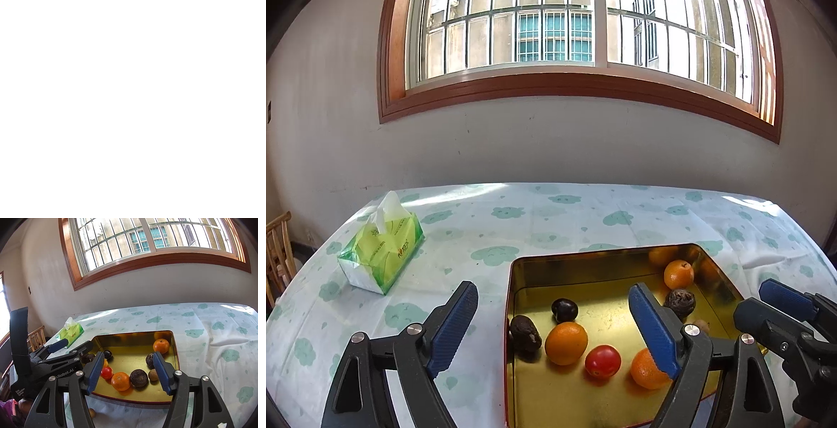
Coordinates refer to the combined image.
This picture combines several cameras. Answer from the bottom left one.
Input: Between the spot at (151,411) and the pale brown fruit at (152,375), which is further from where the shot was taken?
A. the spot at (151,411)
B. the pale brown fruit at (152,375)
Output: B. the pale brown fruit at (152,375)
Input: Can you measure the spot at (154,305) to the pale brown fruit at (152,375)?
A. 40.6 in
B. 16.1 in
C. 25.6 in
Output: B. 16.1 in
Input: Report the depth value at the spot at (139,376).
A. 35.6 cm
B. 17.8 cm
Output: B. 17.8 cm
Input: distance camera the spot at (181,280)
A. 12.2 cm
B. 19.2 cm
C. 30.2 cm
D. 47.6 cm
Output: D. 47.6 cm
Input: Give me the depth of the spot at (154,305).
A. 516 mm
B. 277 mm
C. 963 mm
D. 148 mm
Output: A. 516 mm
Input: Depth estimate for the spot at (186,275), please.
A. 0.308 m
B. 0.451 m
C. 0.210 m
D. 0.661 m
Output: B. 0.451 m
